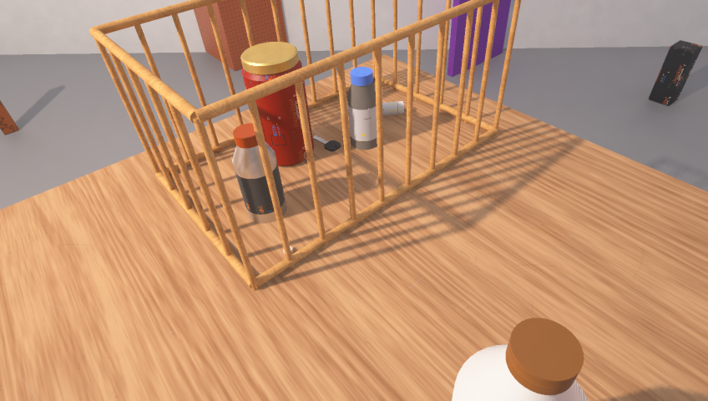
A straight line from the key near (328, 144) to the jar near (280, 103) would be 120 mm long.
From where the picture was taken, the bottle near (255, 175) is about 483 mm away.
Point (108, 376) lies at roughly 393 mm from the camera.
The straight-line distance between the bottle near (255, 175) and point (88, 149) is 1889 mm.
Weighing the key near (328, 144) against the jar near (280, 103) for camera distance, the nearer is the jar.
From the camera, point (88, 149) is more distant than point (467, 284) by 1553 mm.
